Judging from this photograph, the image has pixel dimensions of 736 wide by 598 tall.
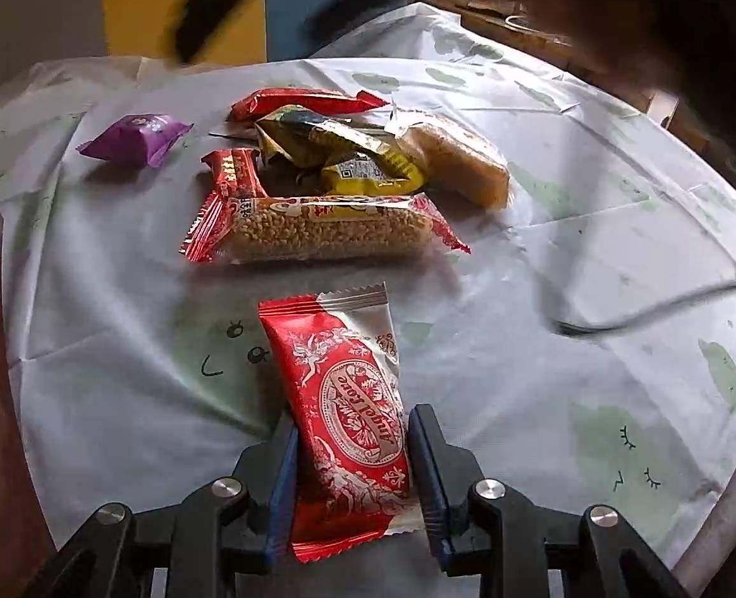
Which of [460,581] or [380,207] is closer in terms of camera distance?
[460,581]

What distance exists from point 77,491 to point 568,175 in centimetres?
36.0

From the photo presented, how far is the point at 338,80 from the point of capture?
0.346 metres

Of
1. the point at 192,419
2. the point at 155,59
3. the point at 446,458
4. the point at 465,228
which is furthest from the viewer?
the point at 155,59

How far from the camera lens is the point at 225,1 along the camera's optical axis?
9.0 centimetres

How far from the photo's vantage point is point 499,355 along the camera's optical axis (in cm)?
15.1

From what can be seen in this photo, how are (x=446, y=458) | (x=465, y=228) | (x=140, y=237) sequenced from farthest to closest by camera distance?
(x=465, y=228) → (x=140, y=237) → (x=446, y=458)

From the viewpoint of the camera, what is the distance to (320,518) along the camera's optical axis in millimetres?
94

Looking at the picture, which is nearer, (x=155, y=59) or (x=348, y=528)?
(x=348, y=528)

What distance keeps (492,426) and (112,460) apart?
0.437ft

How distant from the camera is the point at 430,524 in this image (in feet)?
0.260

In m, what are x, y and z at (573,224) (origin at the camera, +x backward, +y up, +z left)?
(-0.228, 0.050, -0.136)

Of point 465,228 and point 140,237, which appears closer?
point 140,237

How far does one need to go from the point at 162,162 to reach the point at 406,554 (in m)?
0.254

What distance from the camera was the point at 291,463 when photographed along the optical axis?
0.090 meters

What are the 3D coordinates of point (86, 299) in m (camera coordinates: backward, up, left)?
(-0.142, 0.001, 0.126)

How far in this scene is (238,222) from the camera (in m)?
0.149

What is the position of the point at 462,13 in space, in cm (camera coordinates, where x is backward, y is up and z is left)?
(-85.7, 80.5, -27.2)

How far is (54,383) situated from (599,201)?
353mm

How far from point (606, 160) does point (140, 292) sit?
0.406m

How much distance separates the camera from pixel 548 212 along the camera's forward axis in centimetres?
23.3

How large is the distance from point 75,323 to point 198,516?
0.119 m

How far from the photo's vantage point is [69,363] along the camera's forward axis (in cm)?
12.0
